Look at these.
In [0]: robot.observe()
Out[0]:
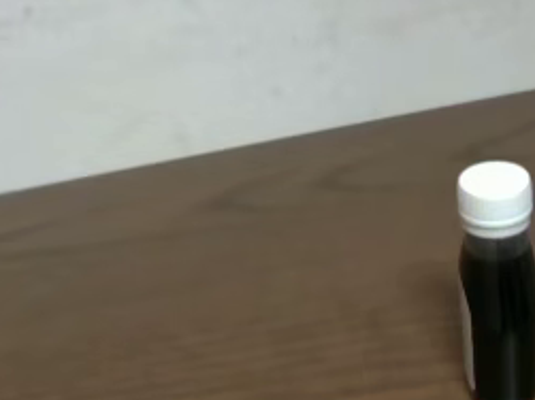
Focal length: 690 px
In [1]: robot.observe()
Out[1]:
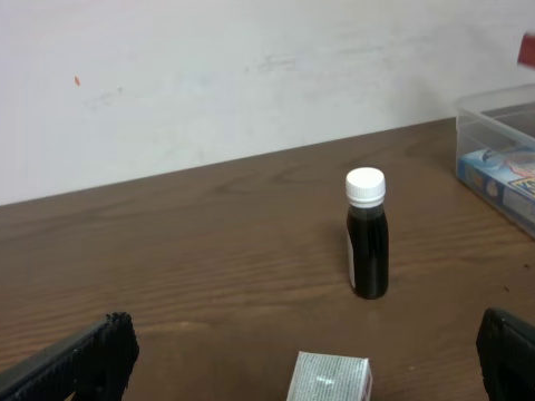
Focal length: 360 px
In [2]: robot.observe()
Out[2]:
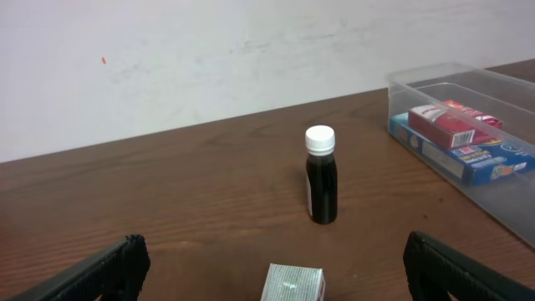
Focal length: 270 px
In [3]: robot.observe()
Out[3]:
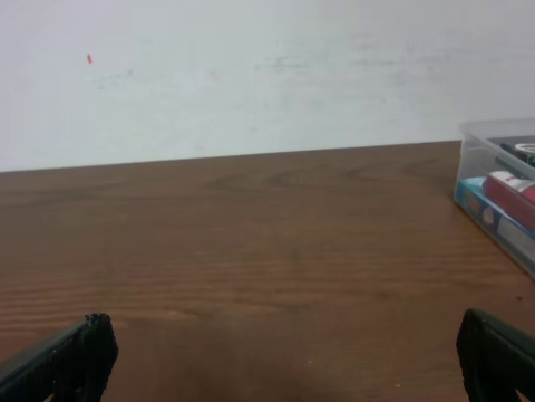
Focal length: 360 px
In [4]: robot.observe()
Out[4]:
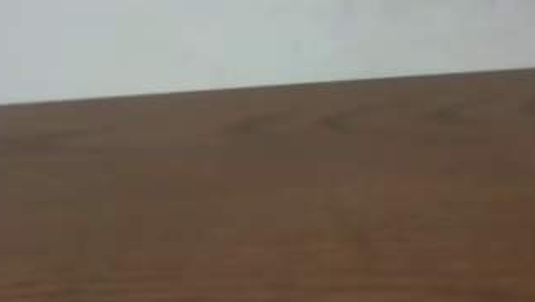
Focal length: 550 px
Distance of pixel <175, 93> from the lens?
around 62.7 cm
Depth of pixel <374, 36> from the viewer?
around 59.4 cm
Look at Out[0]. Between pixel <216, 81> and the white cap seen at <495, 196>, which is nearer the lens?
the white cap seen at <495, 196>
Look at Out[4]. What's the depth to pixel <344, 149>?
around 48.7 cm
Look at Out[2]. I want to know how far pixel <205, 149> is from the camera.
around 51.2 cm
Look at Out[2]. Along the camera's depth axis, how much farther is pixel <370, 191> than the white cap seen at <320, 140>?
around 8.5 cm
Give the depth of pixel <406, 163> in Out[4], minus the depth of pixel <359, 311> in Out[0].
6.4 cm
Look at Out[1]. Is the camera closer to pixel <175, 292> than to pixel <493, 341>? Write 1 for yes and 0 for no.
0
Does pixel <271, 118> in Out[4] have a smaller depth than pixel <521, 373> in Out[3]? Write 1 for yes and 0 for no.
0
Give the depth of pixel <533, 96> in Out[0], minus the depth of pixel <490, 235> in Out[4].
23.5 cm
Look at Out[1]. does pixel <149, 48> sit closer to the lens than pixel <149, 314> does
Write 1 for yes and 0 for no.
0
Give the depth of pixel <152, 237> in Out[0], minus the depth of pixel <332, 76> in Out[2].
-9.1 cm
